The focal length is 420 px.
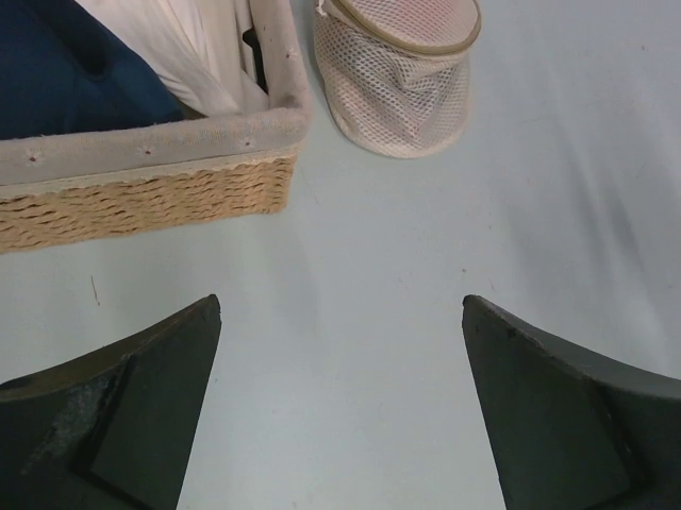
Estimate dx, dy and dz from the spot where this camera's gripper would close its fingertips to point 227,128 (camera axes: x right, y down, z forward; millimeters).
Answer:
(-53, -79, 47)

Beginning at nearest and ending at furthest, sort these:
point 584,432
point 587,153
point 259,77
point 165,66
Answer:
point 584,432 → point 165,66 → point 259,77 → point 587,153

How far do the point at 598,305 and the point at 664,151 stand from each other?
0.749 feet

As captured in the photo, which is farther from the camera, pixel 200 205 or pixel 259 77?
pixel 200 205

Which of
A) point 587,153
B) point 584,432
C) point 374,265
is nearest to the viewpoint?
point 584,432

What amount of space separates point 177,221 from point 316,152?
14.6 centimetres

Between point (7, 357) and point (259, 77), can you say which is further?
point (7, 357)

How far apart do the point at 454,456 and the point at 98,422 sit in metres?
0.37

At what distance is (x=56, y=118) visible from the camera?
0.19m

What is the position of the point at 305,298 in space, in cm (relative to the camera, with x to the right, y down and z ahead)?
(-3.4, 3.6, 37.5)

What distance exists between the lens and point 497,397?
11.6 centimetres

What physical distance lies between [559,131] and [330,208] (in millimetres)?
292

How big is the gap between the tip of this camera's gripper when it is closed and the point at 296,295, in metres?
0.23

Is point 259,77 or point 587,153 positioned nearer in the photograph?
point 259,77

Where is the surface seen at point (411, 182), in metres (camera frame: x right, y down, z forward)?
(0.068, -0.077, 0.420)

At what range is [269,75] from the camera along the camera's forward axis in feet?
0.79

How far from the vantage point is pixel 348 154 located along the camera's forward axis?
1.343ft

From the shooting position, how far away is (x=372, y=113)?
1.300 feet

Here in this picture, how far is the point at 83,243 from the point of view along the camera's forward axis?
0.34 meters

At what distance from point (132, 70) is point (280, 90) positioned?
0.236 ft

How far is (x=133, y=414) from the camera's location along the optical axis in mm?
88

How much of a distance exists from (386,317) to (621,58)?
45.6 cm

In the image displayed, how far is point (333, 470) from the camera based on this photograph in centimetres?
35.6

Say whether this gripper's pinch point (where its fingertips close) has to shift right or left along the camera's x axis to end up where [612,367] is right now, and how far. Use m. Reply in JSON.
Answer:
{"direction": "right", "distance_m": 0.057}

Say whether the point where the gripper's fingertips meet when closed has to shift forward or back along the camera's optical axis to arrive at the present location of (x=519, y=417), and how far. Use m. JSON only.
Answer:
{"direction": "back", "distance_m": 0.047}

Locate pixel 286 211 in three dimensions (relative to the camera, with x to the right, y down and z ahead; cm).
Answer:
(-5.3, -4.3, 38.4)

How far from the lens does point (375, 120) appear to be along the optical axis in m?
0.40
